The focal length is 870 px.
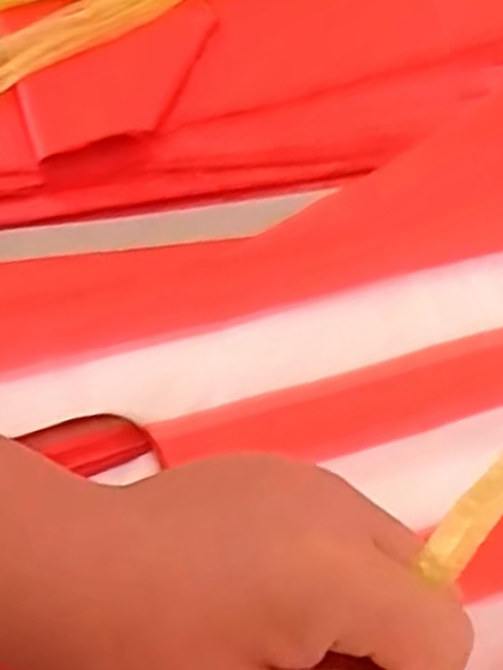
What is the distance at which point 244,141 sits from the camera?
1.475 feet

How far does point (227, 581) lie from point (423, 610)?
0.054m

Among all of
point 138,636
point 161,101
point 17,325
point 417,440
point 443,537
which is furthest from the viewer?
point 161,101

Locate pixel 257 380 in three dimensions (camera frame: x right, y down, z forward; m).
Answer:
(0.003, 0.019, 0.356)

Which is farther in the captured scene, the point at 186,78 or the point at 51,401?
the point at 186,78

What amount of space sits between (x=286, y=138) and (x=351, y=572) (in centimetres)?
27.9

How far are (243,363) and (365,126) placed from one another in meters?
0.166

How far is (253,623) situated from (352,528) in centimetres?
3.9

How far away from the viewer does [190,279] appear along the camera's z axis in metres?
0.385

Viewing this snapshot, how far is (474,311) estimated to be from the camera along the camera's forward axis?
1.207ft

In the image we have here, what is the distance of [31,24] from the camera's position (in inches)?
18.14

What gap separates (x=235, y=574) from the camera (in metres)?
0.222

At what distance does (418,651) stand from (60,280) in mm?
250

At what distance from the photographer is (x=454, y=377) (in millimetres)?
352

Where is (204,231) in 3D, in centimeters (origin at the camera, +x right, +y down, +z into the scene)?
(-2.3, -5.2, 43.9)

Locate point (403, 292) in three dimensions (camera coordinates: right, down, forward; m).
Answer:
(0.066, -0.018, 0.373)

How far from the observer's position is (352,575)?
224mm

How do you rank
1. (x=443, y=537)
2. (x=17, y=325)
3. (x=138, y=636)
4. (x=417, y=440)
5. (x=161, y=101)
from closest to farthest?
(x=138, y=636) → (x=443, y=537) → (x=417, y=440) → (x=17, y=325) → (x=161, y=101)

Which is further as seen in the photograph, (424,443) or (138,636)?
(424,443)

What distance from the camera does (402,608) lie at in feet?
0.745

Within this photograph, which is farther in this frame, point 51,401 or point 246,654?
point 51,401

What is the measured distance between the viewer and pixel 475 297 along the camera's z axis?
37.0cm

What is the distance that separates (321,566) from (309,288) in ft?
0.574
